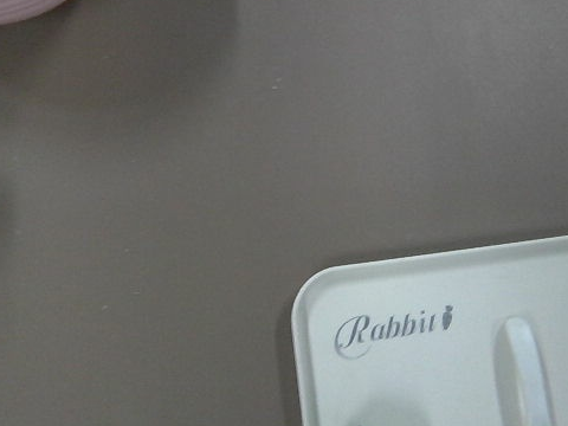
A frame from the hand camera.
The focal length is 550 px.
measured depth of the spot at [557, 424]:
38.3 cm
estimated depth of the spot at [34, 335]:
36.2 cm
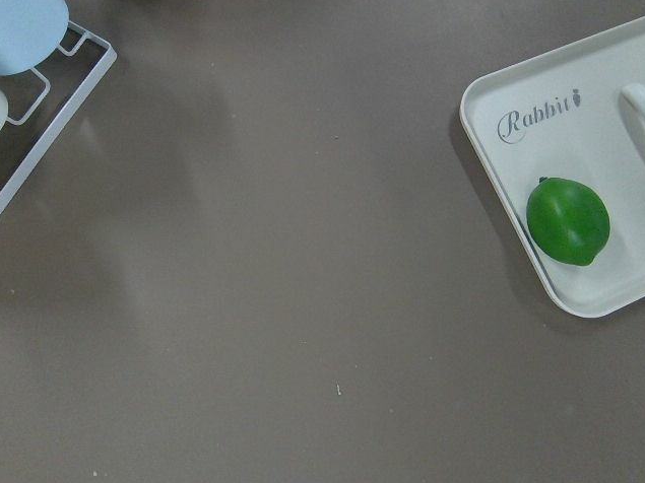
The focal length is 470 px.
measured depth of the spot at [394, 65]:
42.3 cm
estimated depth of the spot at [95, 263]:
37.7 cm
